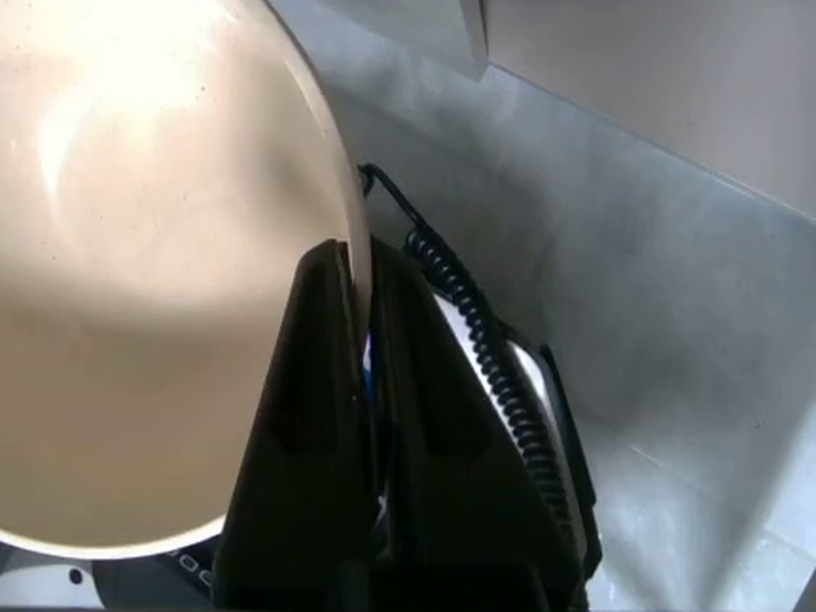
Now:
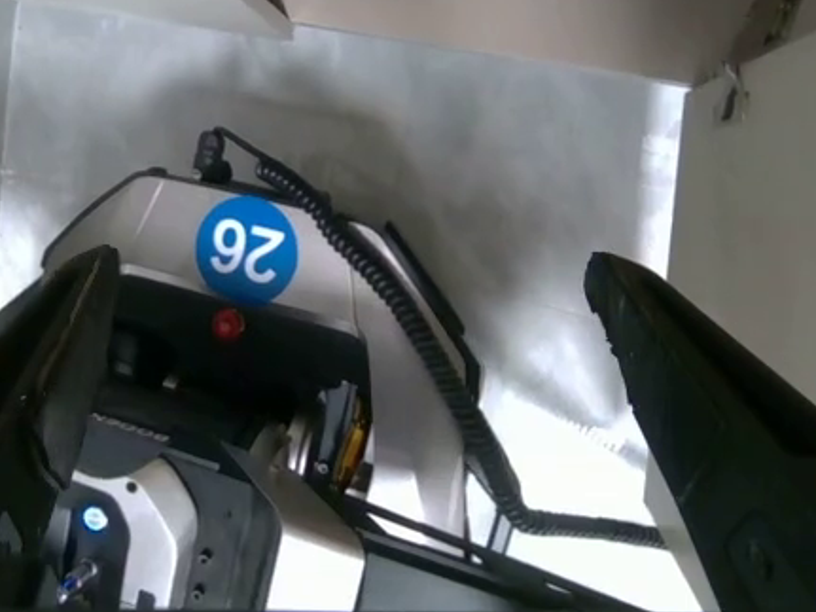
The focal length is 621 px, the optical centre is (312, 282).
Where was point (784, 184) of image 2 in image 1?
out of view
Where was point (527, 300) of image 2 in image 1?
[638, 451]
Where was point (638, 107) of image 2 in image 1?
out of view
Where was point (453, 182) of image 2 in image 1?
[597, 292]
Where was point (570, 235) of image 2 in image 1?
[715, 396]
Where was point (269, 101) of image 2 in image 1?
[414, 132]
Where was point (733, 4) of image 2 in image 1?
out of view
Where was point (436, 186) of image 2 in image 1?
[575, 290]
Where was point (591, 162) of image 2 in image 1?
[771, 324]
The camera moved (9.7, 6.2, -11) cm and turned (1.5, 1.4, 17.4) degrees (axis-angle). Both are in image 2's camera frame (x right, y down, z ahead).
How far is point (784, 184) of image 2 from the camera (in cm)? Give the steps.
Match in image 1: out of view, so can't triangulate
Estimated depth ≈ 38.7 cm
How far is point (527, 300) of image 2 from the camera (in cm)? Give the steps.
Match in image 1: (638, 451)
Lens distortion: small
Without the rotation = (638, 451) rotated by (-1.5, -1.4, -17.4) degrees = (658, 363)
Parallax in x = 658 - 527 = 131 px
Pixels from centre = 658 - 312 = 346 px
Depth = (focal length * move right - pixels from centre * move ahead) / parallax = (621 * 9.7 - 346 * (-11)) / 131 = (6023.7 - (-3806)) / 131 = 9829.7 / 131 = 75.0 cm
